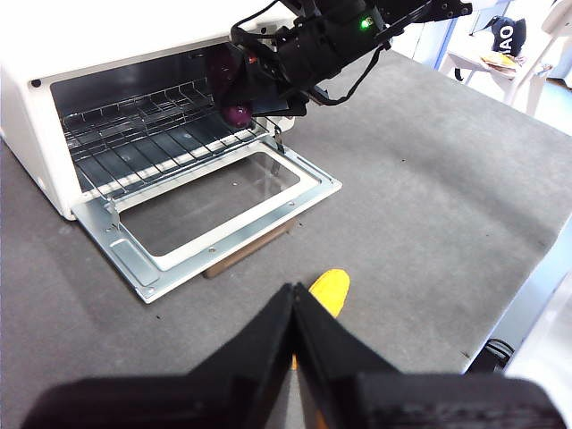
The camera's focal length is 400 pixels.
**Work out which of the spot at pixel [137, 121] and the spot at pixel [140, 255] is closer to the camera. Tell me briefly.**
Looks like the spot at pixel [140, 255].

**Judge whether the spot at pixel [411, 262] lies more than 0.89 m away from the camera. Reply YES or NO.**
NO

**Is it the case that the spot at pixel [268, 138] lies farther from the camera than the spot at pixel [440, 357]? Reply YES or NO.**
YES

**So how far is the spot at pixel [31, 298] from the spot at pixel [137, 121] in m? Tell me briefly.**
About 0.299 m.

